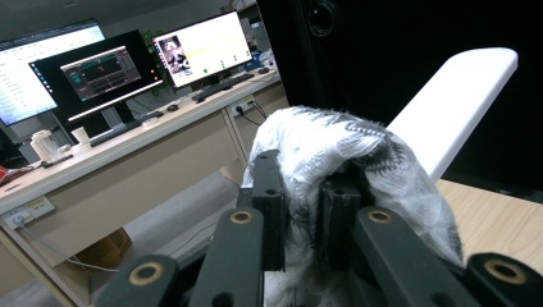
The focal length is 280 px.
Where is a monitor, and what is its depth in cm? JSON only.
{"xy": [200, 49], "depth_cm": 187.7}
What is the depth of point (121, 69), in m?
1.71
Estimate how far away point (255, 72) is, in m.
1.96
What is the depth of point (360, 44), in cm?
128.9
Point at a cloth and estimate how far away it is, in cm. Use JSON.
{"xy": [356, 137], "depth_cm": 8.0}
